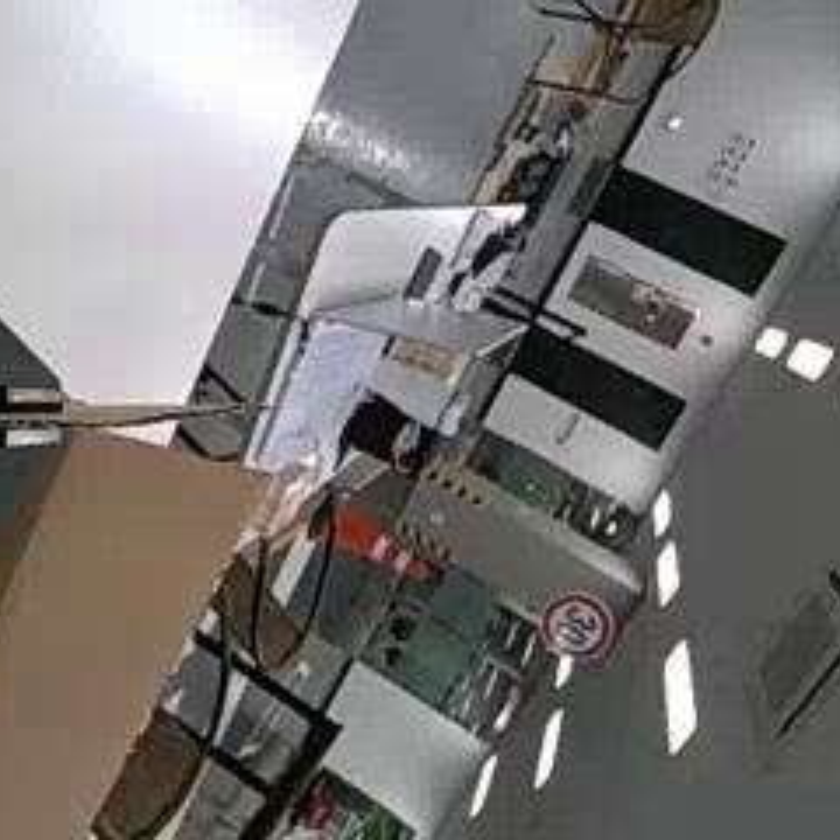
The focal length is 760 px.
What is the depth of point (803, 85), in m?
8.78
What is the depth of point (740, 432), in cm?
774.4
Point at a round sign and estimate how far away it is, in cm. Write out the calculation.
Position in the image: (579, 621)
Endpoints: (540, 624), (614, 624)
Size in pixels = 614 - 540 = 74 px
Physical size ≈ 45.6 cm
Distance from the camera = focal length × physical size / size in pixels = 760 × 45.6 / 74 = 468.3 cm
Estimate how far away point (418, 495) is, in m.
8.54
